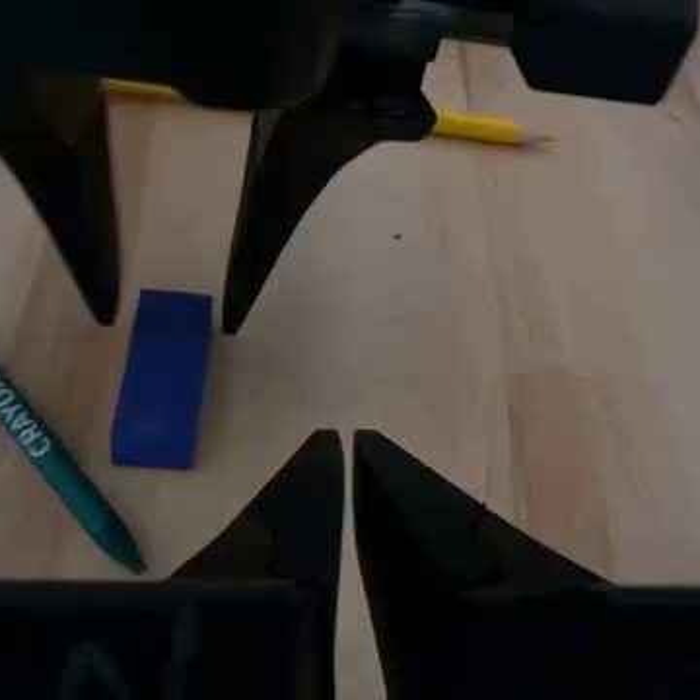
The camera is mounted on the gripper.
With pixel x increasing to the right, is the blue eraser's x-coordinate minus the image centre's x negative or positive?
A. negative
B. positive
A
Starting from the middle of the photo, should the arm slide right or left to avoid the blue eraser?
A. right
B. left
A
